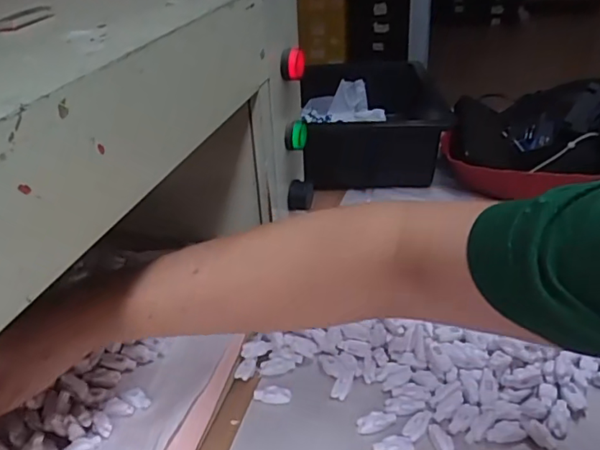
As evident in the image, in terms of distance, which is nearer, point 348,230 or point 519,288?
point 519,288

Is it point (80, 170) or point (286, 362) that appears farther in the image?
point (286, 362)

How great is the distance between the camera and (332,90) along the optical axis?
97.5 cm

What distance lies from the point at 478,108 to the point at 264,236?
600 millimetres

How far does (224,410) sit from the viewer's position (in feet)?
1.39

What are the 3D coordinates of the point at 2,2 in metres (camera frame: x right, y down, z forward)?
(-0.262, -0.196, 0.450)

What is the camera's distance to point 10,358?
32.2 cm

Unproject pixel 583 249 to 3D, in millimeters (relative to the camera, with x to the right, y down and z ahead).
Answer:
(130, 11, 261)

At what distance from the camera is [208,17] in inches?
13.16

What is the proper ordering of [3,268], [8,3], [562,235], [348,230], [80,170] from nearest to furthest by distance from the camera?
1. [3,268]
2. [80,170]
3. [562,235]
4. [348,230]
5. [8,3]

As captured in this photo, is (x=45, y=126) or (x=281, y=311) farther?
(x=281, y=311)

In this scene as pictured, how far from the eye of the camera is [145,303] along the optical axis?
1.118ft

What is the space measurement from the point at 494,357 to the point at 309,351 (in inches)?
5.75

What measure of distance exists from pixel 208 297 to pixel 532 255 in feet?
0.63

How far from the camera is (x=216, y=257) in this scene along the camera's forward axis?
0.35 m

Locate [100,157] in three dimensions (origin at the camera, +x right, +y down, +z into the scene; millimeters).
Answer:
(-91, -31, 239)

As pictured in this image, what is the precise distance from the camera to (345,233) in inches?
13.64

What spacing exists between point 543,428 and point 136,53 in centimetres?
36.3

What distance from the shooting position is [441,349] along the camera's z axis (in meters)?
0.45

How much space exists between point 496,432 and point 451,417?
0.03 meters

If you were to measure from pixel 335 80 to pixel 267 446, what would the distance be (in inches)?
27.88

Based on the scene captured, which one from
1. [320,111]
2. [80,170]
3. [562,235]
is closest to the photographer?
[80,170]

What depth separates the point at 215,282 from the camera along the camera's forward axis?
0.35 meters
